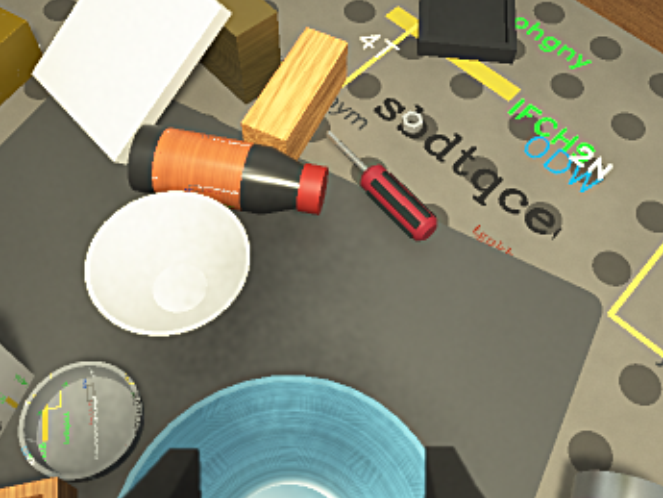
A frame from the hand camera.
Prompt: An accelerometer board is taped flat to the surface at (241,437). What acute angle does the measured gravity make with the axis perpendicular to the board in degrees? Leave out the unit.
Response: 46

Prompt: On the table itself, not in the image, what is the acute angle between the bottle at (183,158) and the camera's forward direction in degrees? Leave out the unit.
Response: 79

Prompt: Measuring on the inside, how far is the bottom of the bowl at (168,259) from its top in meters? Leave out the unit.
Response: 0.04

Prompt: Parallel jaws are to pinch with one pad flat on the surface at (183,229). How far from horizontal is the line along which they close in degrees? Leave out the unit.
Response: 37

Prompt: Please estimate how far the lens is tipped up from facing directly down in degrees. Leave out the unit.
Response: 28

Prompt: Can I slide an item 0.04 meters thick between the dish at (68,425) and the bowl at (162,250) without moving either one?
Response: no

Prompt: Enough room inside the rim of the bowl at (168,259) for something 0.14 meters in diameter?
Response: no

